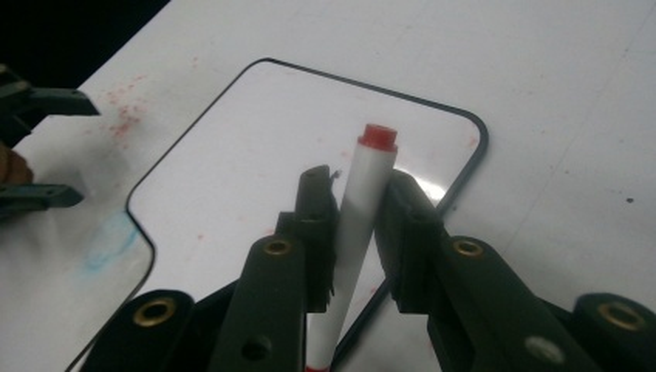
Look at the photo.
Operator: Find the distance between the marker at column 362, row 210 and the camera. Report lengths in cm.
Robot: 9.1 centimetres
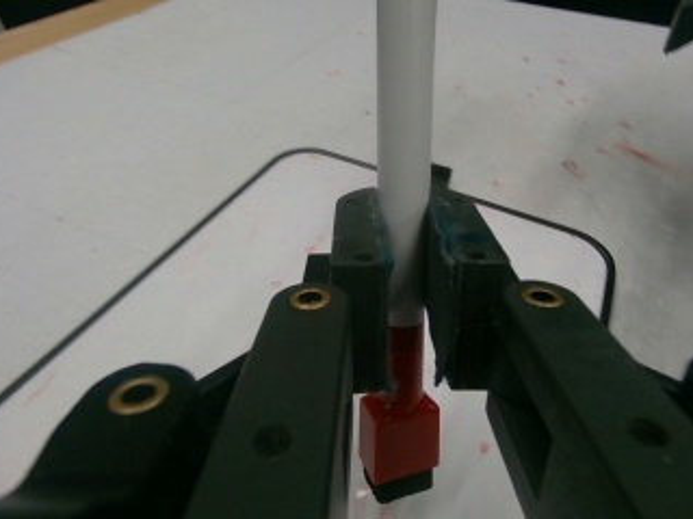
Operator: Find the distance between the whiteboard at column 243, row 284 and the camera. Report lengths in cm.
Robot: 17.6 centimetres
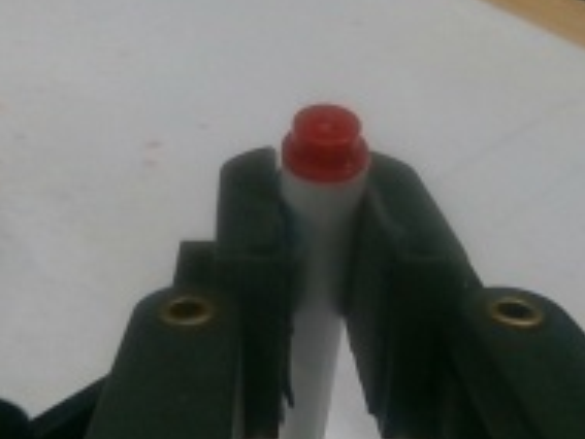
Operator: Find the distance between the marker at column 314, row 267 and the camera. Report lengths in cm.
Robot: 9.2 centimetres
